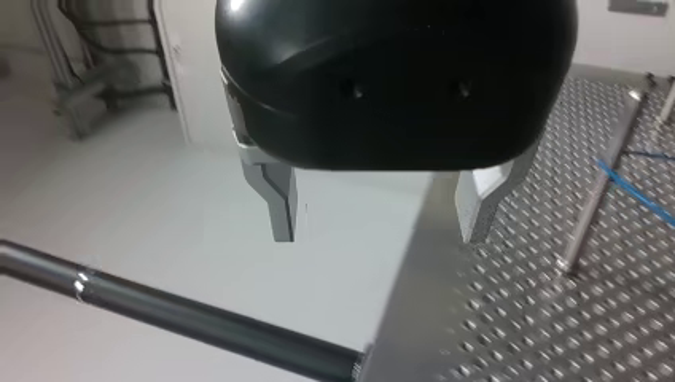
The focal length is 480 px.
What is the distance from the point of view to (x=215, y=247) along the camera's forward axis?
1382mm

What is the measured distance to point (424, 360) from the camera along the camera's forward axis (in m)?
0.333

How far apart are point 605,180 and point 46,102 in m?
2.255

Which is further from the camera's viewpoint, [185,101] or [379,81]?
[185,101]

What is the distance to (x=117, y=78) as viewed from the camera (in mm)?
1917

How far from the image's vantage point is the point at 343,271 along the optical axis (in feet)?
4.306

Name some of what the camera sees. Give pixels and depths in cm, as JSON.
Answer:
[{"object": "post", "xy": [594, 198], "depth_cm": 35.9}, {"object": "dark rod", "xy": [182, 312], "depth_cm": 39.6}]

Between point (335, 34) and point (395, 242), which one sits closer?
point (335, 34)

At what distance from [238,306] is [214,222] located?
34.6cm

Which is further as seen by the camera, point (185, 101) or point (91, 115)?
point (91, 115)

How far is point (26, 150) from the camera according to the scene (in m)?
1.764

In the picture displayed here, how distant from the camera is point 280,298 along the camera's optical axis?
48.67 inches

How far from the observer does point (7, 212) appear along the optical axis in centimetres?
149.3

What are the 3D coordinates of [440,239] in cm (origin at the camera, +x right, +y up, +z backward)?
(8.7, -3.0, -43.1)

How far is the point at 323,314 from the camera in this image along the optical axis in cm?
119.8

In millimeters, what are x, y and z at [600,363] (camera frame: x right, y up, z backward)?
(178, -109, -334)

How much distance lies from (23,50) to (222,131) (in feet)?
3.561

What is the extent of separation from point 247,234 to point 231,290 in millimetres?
215
